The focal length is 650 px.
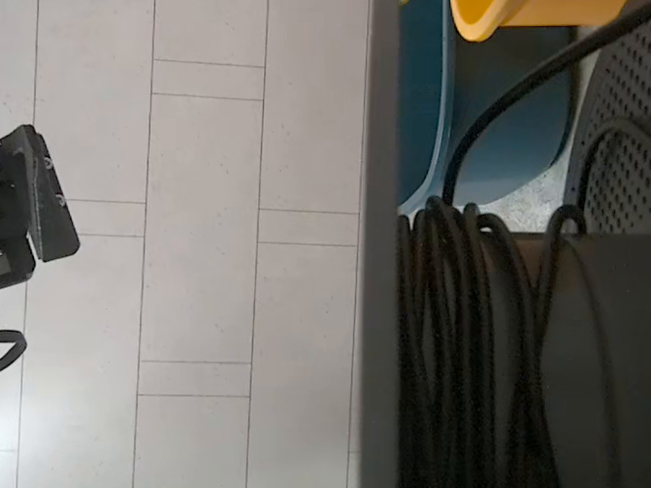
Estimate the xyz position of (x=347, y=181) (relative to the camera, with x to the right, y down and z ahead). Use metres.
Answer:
(0.029, -0.071, 0.793)

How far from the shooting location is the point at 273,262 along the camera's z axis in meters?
0.801

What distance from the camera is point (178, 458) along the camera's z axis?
81.9cm

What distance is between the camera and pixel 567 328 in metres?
0.124

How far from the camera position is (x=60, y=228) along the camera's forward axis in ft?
1.173

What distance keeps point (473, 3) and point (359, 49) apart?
53.9cm

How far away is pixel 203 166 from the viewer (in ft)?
2.592

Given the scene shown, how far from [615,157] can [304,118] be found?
642mm

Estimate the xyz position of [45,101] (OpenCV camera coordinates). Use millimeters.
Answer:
(-323, -158, 780)

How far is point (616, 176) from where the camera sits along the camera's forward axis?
162 millimetres

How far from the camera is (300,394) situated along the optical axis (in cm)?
81.4

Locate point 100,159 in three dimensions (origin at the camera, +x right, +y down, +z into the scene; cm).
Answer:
(-26.1, -9.5, 78.8)

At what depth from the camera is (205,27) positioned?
774 millimetres

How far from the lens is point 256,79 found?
30.75 inches
